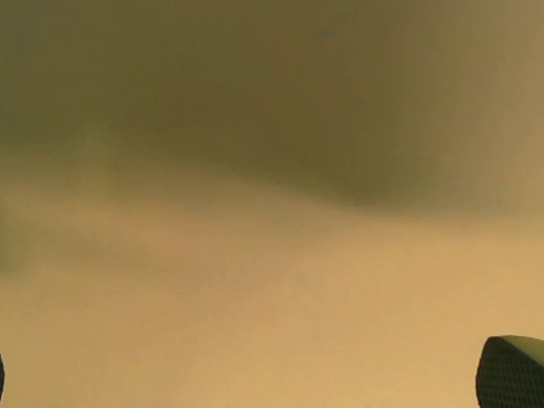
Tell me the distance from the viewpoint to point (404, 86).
about 4.3 in

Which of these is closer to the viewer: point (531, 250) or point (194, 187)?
point (194, 187)

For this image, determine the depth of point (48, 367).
about 4.7 in

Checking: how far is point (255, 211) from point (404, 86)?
about 1.7 in

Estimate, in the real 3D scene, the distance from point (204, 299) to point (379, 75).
about 2.5 in

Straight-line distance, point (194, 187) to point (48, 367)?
about 2.3 in

